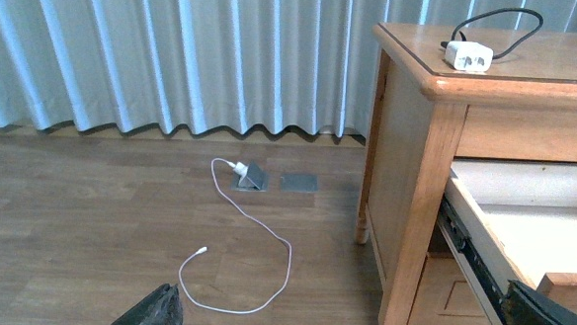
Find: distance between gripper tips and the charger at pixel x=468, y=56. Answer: My estimate: 41.1 centimetres.
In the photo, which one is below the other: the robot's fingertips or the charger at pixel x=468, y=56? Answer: The robot's fingertips appear below the charger at pixel x=468, y=56 in the photo.
